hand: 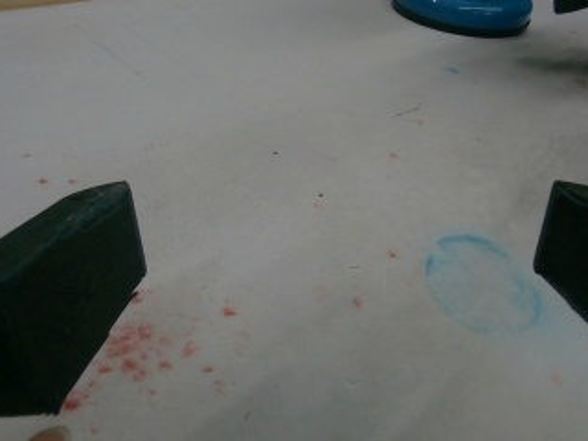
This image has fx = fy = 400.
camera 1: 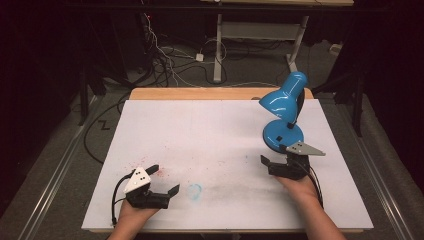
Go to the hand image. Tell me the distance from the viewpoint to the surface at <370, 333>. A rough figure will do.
about 165 millimetres

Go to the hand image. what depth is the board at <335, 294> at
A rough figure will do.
about 177 millimetres

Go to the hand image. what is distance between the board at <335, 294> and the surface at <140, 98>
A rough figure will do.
about 194 millimetres

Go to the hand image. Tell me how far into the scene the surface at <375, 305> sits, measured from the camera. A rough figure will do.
about 174 millimetres

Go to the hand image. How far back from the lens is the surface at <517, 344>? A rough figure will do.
about 163 millimetres

